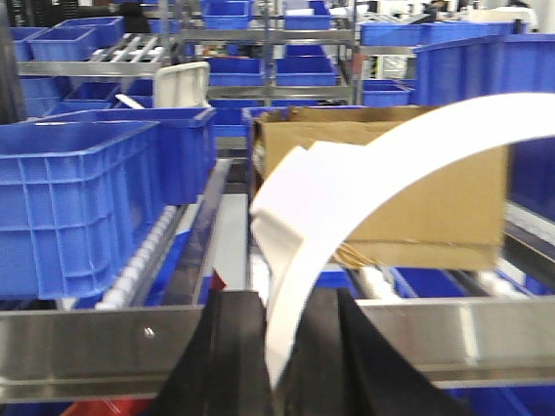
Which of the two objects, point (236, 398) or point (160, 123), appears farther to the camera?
point (160, 123)

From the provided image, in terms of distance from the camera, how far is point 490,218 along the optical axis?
59.1cm

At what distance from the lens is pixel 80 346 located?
0.474 meters

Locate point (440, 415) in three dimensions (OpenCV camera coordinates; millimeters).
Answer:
(23, 30, 71)

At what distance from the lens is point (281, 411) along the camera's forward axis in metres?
0.091

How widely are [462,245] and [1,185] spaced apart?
0.530 m

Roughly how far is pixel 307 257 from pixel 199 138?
86.1cm

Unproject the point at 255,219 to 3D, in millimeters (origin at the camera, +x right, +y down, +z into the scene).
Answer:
(-6, 3, 119)

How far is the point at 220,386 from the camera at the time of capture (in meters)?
0.082

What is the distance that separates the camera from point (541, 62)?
2.758 ft

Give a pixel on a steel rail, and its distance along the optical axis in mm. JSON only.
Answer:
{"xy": [83, 347], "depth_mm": 473}

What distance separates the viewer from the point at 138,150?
0.707 metres

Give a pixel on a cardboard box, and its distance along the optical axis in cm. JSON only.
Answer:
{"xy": [423, 199], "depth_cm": 58.4}

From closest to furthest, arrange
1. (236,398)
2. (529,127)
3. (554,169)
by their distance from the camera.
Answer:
(236,398), (529,127), (554,169)

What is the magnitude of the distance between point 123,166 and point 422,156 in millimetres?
576

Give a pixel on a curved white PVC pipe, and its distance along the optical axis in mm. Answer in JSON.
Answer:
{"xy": [405, 145], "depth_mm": 101}

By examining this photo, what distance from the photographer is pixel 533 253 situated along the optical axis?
0.684m

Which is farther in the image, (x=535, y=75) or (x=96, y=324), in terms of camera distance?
(x=535, y=75)

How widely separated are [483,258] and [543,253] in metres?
0.130

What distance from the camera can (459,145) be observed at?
99 mm
